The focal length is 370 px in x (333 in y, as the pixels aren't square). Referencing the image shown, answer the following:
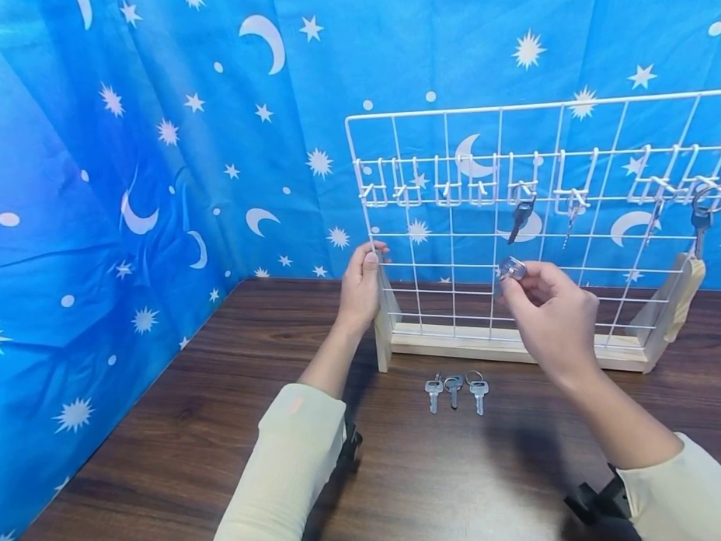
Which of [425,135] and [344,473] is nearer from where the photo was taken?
[344,473]

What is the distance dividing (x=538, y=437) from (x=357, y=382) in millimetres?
246

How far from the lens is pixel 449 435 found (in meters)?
0.45

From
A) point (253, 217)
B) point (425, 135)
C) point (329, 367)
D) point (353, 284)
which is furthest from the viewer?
point (253, 217)

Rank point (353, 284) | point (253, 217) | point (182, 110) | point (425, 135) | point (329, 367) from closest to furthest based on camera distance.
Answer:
1. point (329, 367)
2. point (353, 284)
3. point (425, 135)
4. point (182, 110)
5. point (253, 217)

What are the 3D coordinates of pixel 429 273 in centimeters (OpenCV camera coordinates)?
(13.2, 0.5, 69.8)

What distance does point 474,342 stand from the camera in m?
0.52

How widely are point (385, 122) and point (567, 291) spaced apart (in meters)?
0.39

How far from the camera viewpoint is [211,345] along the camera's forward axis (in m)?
0.67

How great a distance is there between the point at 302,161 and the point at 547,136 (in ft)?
1.23

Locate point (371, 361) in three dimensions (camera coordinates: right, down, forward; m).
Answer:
(0.017, 0.154, 0.569)

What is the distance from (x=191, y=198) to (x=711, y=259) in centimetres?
85.5

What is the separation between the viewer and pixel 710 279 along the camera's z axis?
0.55 meters

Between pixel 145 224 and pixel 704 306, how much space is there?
84.3 cm

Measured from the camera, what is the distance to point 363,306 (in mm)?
437

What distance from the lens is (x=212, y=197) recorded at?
70.3 cm

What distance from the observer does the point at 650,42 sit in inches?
16.13

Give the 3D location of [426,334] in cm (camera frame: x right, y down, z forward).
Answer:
(10.0, 10.8, 55.5)

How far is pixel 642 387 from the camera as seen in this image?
1.461ft

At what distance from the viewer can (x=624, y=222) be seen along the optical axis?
0.54 metres

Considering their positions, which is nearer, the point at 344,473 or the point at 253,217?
the point at 344,473

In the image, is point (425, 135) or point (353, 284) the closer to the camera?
point (353, 284)

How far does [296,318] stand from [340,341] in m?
0.28
